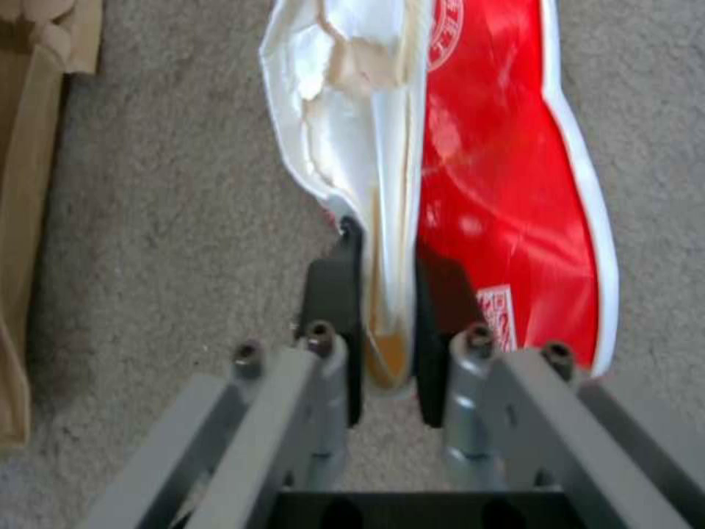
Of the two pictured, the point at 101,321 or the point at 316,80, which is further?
the point at 101,321

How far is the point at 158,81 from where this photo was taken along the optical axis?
0.14 metres

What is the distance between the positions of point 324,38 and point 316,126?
0.02m

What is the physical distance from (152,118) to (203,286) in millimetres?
55

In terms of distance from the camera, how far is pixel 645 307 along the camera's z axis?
0.14 metres

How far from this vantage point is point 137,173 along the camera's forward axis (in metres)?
0.14

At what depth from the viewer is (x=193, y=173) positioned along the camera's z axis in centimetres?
14.5

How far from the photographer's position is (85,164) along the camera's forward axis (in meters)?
0.14

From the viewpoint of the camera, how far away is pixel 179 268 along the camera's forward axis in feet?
0.47

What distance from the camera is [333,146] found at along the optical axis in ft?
0.37

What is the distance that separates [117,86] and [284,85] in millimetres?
77

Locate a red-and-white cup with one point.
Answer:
(471, 148)

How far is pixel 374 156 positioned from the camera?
0.11 m

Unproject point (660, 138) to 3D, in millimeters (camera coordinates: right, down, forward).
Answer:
(127, -40, 148)

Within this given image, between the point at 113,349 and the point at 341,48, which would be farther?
the point at 113,349

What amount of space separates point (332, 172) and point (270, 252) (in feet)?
0.16

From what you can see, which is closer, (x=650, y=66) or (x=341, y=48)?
(x=341, y=48)

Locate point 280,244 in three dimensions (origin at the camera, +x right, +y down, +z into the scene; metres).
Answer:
(-0.031, -0.007, 0.149)
